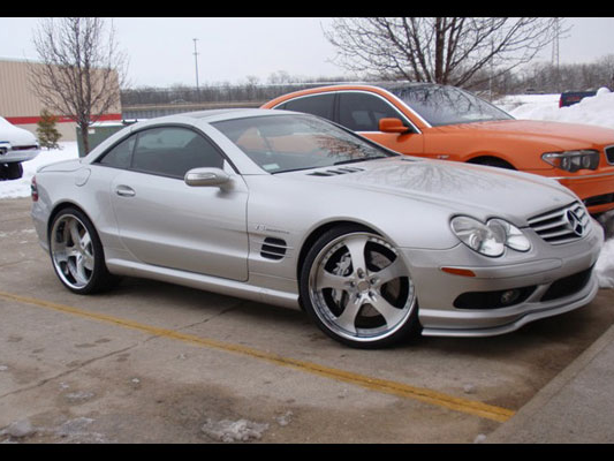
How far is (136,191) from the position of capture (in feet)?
17.4

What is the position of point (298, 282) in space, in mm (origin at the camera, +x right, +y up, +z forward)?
(-47, -306, 4481)

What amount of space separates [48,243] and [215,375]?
2.65 meters

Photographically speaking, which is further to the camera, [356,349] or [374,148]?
[374,148]

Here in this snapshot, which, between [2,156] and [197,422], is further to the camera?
[2,156]

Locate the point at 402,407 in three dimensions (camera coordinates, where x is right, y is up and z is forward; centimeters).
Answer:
(43, -80, 345)

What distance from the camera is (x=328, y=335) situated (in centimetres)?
436

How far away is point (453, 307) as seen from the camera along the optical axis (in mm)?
3995

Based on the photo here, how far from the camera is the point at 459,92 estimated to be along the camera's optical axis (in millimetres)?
8192

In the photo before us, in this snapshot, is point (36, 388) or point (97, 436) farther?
point (36, 388)

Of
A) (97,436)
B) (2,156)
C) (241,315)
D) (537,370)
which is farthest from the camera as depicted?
(2,156)

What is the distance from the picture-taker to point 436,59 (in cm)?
1260

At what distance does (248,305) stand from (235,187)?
956 mm

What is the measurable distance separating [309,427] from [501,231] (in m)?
1.52

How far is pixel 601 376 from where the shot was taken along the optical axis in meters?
3.60

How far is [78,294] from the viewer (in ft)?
19.0

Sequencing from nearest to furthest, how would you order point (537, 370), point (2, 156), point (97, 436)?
point (97, 436), point (537, 370), point (2, 156)

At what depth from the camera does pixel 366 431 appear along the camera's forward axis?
320 centimetres

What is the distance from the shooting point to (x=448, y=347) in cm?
424

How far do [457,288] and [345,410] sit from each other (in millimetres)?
946

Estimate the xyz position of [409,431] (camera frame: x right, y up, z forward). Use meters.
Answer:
(0.43, -0.84, 3.19)

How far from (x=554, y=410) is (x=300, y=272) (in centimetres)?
173

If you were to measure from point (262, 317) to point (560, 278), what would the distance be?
6.31 feet
